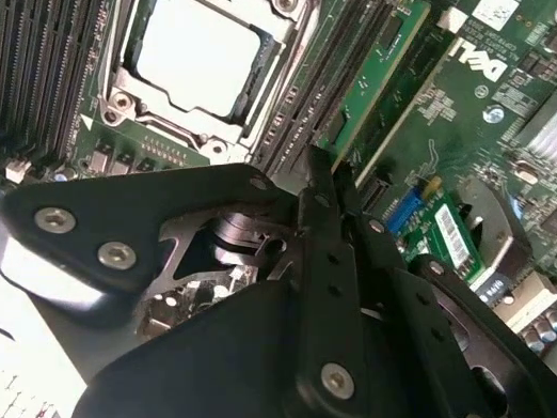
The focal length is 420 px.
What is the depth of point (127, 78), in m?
0.179
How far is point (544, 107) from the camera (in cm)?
17.2
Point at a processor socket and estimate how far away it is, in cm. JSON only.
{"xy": [217, 28], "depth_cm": 16.5}
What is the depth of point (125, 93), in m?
0.183
